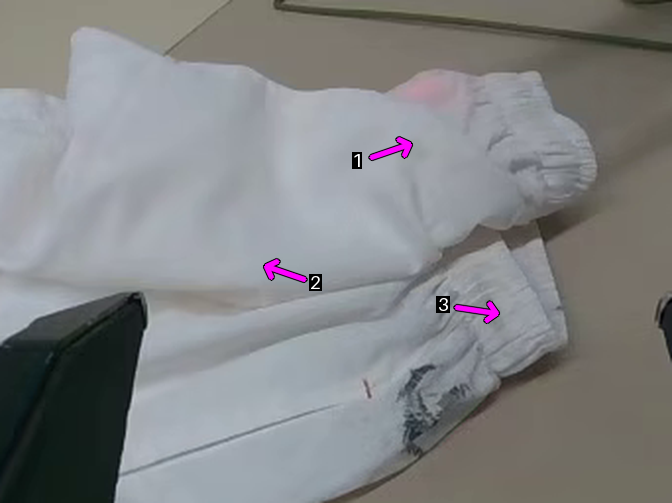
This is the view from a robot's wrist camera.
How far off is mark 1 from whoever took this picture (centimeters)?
29.8

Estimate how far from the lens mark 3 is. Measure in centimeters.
26.9

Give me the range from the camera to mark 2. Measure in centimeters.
29.1

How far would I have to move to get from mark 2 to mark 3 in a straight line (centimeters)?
8.6

